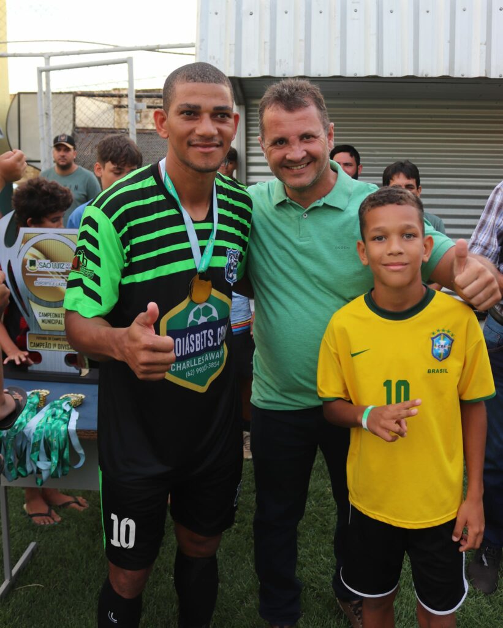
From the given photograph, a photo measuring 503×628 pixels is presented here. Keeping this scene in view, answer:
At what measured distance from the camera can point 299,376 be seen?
224 cm

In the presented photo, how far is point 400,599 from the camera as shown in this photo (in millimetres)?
2859

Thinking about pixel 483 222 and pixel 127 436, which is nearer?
pixel 127 436

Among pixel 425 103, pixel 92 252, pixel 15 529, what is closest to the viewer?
pixel 92 252

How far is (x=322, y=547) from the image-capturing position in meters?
3.32

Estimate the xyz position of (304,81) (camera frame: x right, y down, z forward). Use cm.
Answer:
(19, -85, 217)

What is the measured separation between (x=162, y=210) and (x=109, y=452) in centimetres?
83

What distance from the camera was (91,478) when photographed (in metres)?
2.63

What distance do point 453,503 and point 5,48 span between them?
6926 millimetres

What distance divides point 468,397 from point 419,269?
44 centimetres

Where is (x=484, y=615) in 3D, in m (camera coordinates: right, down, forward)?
(1.08, 1.40, 2.75)

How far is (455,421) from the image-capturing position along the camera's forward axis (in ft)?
6.18

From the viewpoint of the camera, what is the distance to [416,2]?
16.2ft

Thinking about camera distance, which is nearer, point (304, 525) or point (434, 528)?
point (434, 528)

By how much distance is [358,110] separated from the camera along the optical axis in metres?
5.69

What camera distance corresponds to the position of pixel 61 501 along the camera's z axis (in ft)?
12.6

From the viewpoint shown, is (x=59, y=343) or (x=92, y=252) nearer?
(x=92, y=252)

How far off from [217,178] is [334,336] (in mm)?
728

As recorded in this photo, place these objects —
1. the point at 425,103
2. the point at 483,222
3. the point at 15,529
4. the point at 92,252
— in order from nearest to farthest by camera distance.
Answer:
the point at 92,252, the point at 483,222, the point at 15,529, the point at 425,103

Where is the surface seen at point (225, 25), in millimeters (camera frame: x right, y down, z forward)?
(-216, -2424, 4977)

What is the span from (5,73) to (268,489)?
5.22 meters

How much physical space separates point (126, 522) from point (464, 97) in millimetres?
5111

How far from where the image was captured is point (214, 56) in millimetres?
5023
